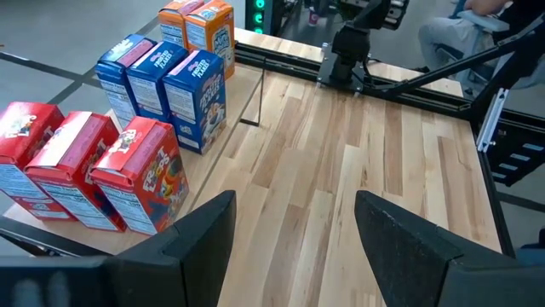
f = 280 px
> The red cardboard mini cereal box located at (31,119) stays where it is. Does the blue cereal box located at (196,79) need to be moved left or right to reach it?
left
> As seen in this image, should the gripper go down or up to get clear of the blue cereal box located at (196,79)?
down
